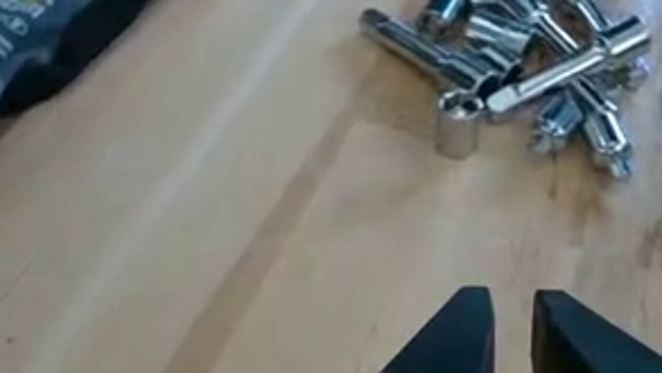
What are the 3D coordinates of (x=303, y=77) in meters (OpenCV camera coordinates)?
(-0.010, -0.044, 0.303)

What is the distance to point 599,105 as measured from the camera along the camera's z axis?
267 mm

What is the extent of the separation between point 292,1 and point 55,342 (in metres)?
0.182

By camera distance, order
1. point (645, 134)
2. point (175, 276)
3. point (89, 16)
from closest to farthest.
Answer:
1. point (175, 276)
2. point (645, 134)
3. point (89, 16)

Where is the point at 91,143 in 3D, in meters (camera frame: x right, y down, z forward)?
(-0.087, -0.016, 0.283)

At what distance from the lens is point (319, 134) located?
11.07 inches

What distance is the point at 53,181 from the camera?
27.1cm

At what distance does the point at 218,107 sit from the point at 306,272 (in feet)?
0.285

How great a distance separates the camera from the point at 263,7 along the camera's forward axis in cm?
33.6

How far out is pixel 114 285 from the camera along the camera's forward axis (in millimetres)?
241

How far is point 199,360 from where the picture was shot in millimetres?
222

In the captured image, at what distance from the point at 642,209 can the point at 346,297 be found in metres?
0.111

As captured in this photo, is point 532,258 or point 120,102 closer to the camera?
point 532,258

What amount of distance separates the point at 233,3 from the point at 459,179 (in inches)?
5.56

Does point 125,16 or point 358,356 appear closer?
point 358,356

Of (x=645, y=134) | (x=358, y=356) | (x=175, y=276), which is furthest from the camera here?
(x=645, y=134)

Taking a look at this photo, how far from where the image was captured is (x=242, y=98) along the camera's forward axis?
0.296 meters

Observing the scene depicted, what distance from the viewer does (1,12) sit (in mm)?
301

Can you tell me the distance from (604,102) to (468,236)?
77 mm

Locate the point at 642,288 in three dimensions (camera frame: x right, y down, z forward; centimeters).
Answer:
(10.3, 3.3, 22.9)

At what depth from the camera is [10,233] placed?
0.842ft

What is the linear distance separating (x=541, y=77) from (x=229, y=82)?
124 millimetres

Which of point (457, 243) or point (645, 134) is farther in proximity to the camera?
point (645, 134)
